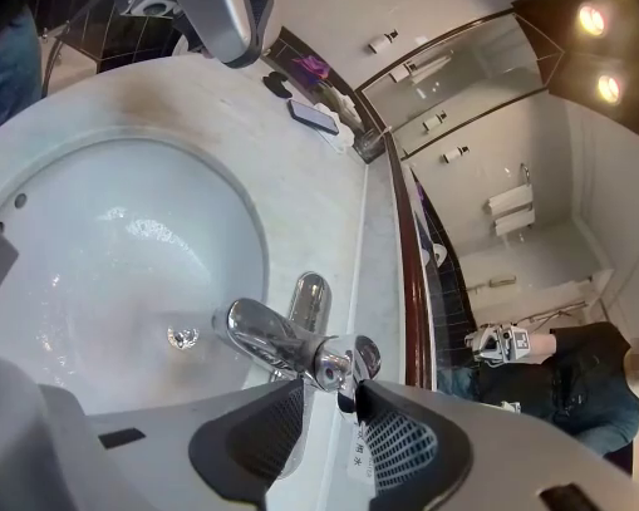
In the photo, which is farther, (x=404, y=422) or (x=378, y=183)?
(x=378, y=183)

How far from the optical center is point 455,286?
4.839ft

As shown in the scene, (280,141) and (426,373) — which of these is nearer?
(426,373)

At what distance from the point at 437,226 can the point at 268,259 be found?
5.162 ft

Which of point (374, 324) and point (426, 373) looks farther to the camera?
point (374, 324)

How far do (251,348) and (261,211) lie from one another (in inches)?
8.32

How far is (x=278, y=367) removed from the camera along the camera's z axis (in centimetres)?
12.8

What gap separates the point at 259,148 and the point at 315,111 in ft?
1.05

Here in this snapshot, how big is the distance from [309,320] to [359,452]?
18.5 centimetres

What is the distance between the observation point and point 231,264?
0.27 meters

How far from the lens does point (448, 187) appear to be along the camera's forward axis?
1165 millimetres

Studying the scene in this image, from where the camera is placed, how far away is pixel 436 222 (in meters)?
1.39

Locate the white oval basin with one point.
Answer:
(78, 234)

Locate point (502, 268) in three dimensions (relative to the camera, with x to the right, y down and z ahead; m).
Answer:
(1.537, 0.058, 1.198)

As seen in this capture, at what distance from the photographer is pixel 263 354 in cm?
11.4

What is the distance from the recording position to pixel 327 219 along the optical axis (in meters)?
0.38

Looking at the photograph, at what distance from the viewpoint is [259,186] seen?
0.951 feet

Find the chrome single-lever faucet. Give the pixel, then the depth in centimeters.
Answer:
[263, 330], 11.5 centimeters

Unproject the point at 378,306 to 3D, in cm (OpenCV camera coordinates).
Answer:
(9.4, 8.1, 28.4)
